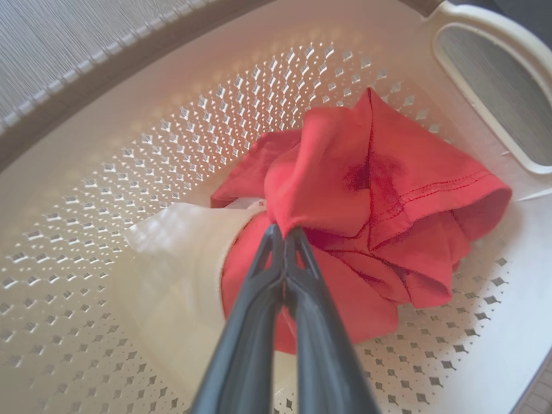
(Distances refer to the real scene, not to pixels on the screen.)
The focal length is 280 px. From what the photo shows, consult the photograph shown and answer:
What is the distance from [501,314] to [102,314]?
27.6 cm

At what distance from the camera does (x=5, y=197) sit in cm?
11.7

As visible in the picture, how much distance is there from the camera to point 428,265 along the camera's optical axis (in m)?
0.155

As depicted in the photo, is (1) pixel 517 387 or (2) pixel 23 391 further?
(2) pixel 23 391

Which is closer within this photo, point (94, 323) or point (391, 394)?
point (391, 394)

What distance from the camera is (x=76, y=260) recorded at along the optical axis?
0.189 m

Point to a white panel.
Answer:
(192, 249)

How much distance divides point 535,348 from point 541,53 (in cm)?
14.1

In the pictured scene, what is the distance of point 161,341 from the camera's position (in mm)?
241

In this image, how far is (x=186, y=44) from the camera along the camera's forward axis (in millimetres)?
120

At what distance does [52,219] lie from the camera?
0.148 m

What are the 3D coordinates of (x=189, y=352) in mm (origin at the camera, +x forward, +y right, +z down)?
(243, -73, 122)

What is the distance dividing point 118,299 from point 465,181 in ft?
0.875

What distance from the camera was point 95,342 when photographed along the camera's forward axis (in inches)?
8.27

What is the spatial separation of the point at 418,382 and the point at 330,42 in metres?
0.210

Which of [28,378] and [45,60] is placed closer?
[28,378]

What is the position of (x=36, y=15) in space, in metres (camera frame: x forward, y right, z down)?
(0.282, -0.246, -0.196)

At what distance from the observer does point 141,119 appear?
0.137m
